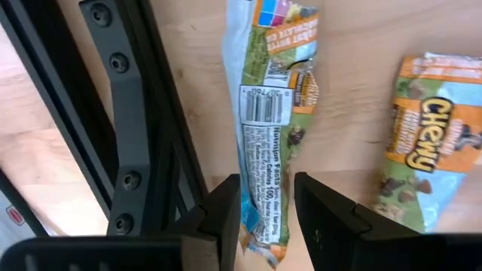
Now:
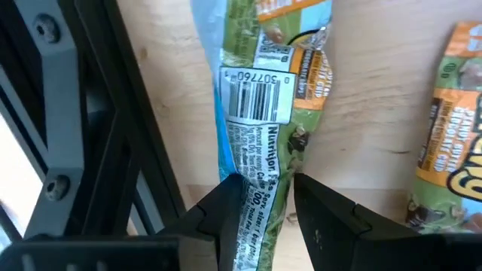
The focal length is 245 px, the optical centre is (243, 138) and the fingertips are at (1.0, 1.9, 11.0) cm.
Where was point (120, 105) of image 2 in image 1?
[167, 116]
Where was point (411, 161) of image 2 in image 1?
[382, 147]
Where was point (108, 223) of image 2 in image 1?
[167, 202]
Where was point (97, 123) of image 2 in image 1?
[151, 131]
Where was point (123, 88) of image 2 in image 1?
[166, 102]
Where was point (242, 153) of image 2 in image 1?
[255, 150]
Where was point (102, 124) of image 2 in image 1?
[155, 131]
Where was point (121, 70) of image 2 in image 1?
[165, 88]
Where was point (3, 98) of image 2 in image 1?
[61, 111]
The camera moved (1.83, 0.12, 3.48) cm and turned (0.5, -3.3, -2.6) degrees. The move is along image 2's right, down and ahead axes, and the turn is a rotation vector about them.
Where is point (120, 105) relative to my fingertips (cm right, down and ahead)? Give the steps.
In image 1: (167, 116)
Lens distortion: small
With the camera's turn undone = (167, 116) rotated by (-0.5, 3.3, 2.6) degrees = (183, 115)
Shift in x = 183 - 120 = 63 px
Pixels from centre = 183 - 243 = -60 px
Depth = (focal length * move right - pixels from centre * move ahead) / shift = (245 * 1.83 - (-60) * 3.48) / 63 = (448.35 - (-208.8)) / 63 = 657.15 / 63 = 10.4 cm
Right of the camera = (x - centre x) * depth / focal length = (120 - 243) * 10.4 / 245 = -5.2 cm
Down from the camera = (y - centre y) * depth / focal length = (105 - 138) * 10.4 / 245 = -1.4 cm
Offset = (right, down, depth) - fingertips = (-5.2, -1.4, 10.4) - (1.0, 1.9, 11.0) = (-6.2, -3.3, -0.6) cm
Between the fingers? no
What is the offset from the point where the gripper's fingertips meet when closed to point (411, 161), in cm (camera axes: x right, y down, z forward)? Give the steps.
In image 1: (382, 147)
Lens distortion: small, but the point shifts too little to triangulate reliably
Depth by eye ~ 9.3 cm
Right of the camera = (x - centre x) * depth / focal length = (411 - 243) * 9.3 / 245 = 6.4 cm
Down from the camera = (y - centre y) * depth / focal length = (161 - 138) * 9.3 / 245 = 0.9 cm
Offset = (right, down, depth) - fingertips = (6.4, 0.9, 9.3) - (1.0, 1.9, 11.0) = (5.4, -1.0, -1.7) cm
Between the fingers? no
